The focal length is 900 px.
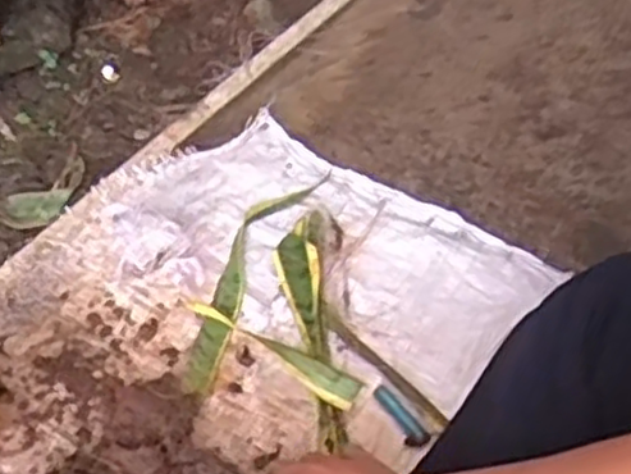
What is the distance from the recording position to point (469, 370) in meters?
0.822

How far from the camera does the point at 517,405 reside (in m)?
0.695

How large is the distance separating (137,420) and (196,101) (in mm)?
378

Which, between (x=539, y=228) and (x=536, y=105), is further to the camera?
(x=536, y=105)

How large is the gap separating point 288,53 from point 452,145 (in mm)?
218

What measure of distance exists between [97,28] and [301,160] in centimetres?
28.4

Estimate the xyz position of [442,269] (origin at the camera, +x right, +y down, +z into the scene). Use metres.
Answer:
(0.123, 0.032, 0.880)

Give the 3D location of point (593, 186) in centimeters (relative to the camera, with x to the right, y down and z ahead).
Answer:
(29.5, -5.4, 97.0)

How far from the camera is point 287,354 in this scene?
2.544 ft

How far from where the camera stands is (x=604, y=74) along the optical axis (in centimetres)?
107.3

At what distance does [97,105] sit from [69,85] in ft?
0.130

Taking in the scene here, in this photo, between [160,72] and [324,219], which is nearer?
[324,219]

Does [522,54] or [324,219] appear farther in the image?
[522,54]

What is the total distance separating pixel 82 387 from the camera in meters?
0.763

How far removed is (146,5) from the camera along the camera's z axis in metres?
1.024

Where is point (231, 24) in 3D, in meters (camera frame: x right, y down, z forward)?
(-0.097, -0.243, 1.021)

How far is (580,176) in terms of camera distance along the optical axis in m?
0.977

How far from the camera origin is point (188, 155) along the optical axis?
2.987 feet

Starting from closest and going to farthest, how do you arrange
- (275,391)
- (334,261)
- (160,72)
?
(275,391), (334,261), (160,72)

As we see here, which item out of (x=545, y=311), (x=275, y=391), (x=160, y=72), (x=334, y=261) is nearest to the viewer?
(x=545, y=311)

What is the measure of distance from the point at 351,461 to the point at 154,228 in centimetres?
30.7

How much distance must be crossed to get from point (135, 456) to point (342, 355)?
0.210 metres

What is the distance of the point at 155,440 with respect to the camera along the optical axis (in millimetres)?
707
